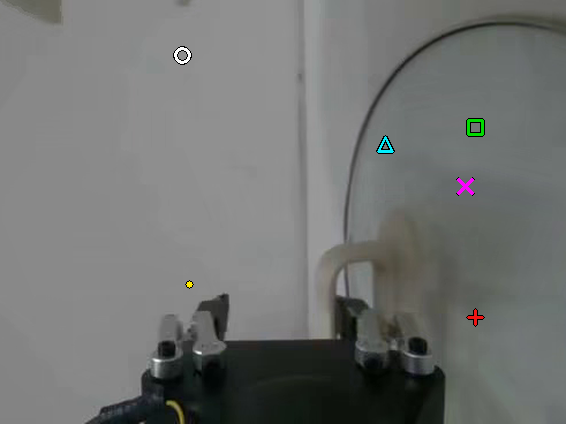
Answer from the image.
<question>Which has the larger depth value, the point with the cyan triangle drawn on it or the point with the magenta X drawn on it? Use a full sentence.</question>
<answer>The point with the cyan triangle drawn on it is the farther one.</answer>
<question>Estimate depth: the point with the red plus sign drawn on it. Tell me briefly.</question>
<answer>Depth: 18.6 centimeters.</answer>
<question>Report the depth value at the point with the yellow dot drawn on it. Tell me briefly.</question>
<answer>It's 51.0 centimeters away.</answer>
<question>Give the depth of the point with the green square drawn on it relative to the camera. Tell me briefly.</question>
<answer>17.5 centimeters, roughly.</answer>
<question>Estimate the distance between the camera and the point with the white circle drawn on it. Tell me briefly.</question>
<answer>I'd estimate 43.6 centimeters.</answer>
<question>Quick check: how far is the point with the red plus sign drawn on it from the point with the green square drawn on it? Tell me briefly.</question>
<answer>It's about 8.9 centimeters.</answer>
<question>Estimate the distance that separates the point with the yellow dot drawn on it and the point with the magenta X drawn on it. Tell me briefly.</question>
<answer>Best guess: 40.5 centimeters.</answer>
